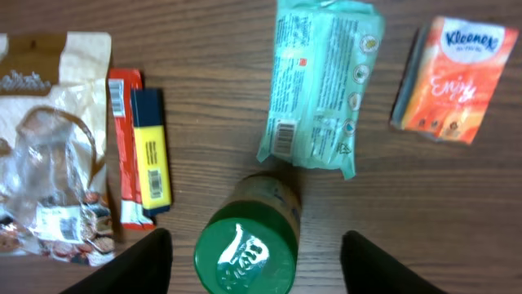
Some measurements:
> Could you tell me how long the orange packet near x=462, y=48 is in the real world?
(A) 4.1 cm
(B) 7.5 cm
B
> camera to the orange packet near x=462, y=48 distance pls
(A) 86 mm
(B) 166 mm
B
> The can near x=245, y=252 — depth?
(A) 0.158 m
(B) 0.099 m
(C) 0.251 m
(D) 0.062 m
A
